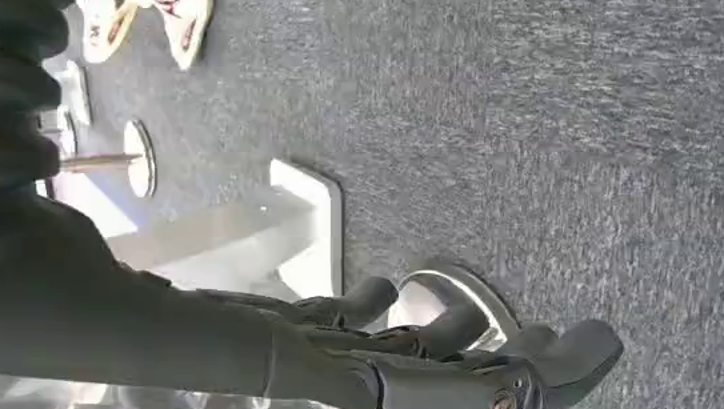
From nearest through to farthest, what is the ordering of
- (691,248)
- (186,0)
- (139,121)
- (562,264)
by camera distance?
(691,248) → (562,264) → (186,0) → (139,121)

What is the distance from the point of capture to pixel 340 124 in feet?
3.885

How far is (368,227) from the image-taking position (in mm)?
1169

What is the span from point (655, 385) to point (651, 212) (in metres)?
0.222

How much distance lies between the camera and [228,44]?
62.49 inches

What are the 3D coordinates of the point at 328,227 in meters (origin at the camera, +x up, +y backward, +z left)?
(-0.048, -1.246, 0.065)

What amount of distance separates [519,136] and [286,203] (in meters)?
0.665

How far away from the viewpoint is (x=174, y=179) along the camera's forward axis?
2.213 metres

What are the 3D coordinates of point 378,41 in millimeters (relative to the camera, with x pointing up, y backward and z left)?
(291, -1033, -32)

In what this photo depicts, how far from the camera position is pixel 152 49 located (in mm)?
2140

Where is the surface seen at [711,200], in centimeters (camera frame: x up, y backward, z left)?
(0.4, -57.7, -37.7)

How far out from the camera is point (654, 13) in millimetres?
594

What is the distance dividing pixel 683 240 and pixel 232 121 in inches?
51.01

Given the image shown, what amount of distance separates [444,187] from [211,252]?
0.481m

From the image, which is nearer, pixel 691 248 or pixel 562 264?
pixel 691 248

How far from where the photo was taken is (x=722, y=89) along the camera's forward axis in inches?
21.58

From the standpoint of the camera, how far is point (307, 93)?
50.36 inches

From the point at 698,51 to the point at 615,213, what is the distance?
215 mm

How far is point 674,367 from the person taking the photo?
0.649m

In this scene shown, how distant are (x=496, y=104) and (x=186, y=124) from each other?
140.6cm

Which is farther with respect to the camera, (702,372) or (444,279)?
(444,279)

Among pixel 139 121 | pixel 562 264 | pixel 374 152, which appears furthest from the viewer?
pixel 139 121

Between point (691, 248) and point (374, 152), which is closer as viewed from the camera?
point (691, 248)
